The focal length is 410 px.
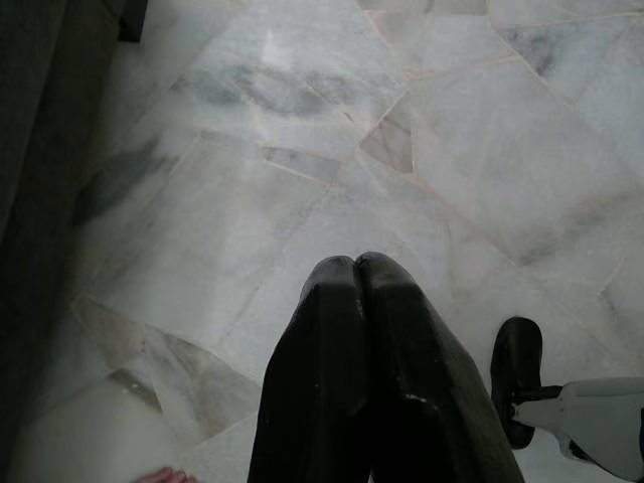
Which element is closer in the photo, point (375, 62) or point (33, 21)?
point (33, 21)

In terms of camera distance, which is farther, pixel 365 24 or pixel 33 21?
pixel 365 24

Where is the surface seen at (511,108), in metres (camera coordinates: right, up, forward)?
(0.333, 0.236, 0.733)

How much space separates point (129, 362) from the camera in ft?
2.193

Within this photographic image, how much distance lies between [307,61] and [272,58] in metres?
0.065

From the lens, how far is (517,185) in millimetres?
710

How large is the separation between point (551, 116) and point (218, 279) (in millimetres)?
654

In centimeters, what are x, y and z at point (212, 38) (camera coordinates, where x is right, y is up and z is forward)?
(-21.2, 37.5, 76.1)

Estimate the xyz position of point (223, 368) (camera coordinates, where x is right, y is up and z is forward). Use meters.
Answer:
(-0.166, -0.210, 0.663)

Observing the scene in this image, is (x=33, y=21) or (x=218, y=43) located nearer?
(x=33, y=21)

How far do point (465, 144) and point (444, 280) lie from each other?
243 mm

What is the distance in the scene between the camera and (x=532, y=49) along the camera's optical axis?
2.466 ft

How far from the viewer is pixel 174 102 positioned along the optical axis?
0.743 m

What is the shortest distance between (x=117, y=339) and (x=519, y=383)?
63.7 cm

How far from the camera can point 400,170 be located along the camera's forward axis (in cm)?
71.1

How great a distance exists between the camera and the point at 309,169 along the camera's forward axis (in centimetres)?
71.1

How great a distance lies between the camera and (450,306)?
67.5 cm

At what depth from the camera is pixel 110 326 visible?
677 millimetres

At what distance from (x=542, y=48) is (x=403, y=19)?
0.264m

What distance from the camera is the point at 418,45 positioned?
2.460 ft

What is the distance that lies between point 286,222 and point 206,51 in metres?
0.360
